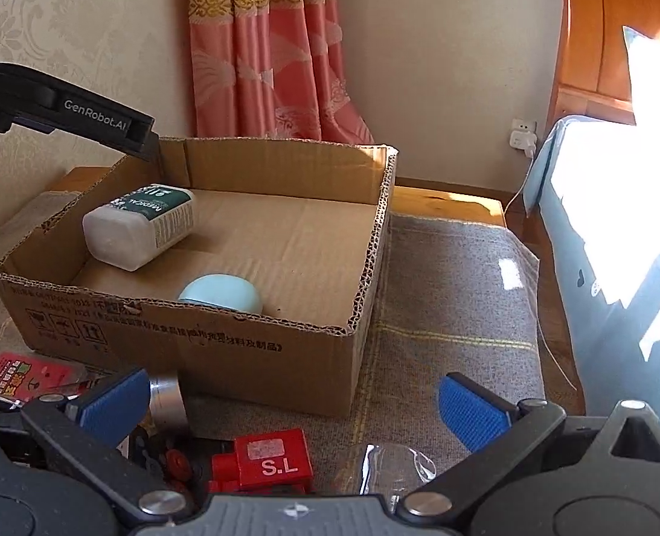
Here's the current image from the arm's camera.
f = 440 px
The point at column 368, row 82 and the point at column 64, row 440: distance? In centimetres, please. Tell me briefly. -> approx 143.5 centimetres
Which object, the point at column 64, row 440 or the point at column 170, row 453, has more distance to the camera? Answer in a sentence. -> That would be the point at column 170, row 453.
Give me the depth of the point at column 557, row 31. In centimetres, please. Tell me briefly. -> Close to 113.2 centimetres.
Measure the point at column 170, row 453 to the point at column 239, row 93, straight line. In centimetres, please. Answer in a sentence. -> I'd say 81.8 centimetres.
